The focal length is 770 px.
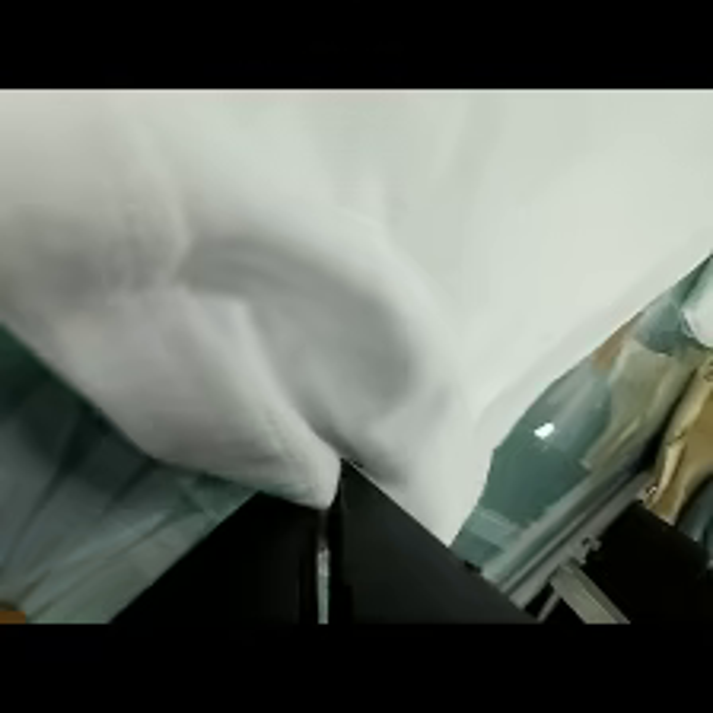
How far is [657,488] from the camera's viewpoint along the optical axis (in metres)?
0.68

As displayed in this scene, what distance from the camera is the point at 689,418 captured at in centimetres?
64.9

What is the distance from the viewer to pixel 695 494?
71.5 centimetres

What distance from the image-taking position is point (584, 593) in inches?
23.41

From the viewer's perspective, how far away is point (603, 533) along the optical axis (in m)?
0.63

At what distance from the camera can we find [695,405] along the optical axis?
0.64 m
